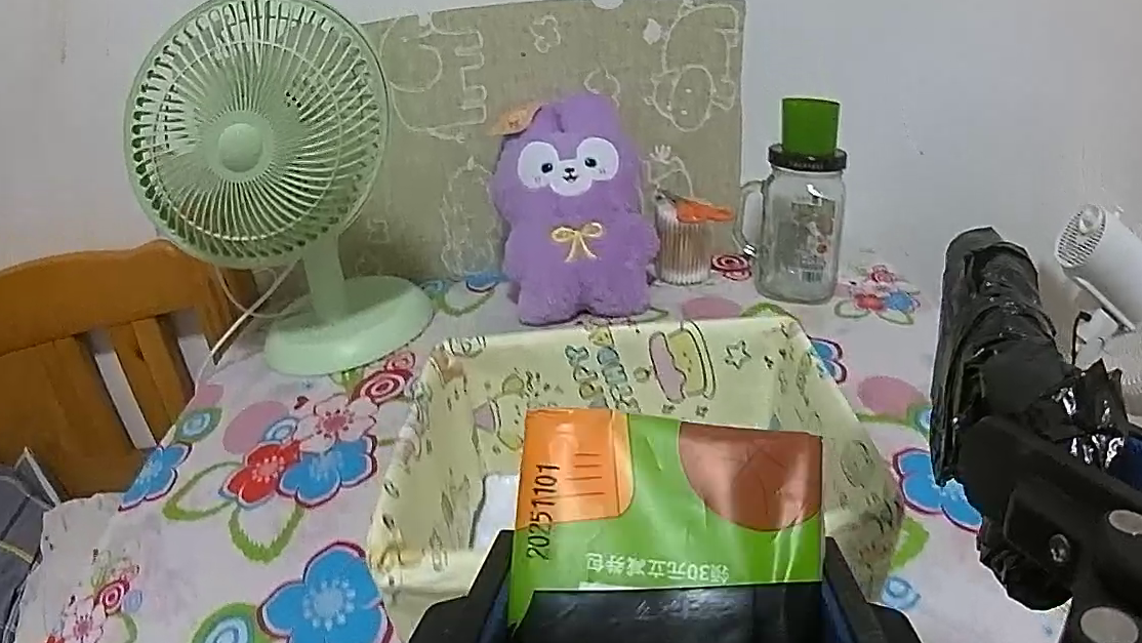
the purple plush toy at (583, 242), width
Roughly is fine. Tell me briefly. The physical width of the purple plush toy at (583, 242) comes out to 123 mm.
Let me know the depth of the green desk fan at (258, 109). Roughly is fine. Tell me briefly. The z-distance from the camera to the green desk fan at (258, 109) is 335 mm.
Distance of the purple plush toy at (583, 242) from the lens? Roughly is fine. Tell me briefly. In camera coordinates, the purple plush toy at (583, 242) has a depth of 529 mm.
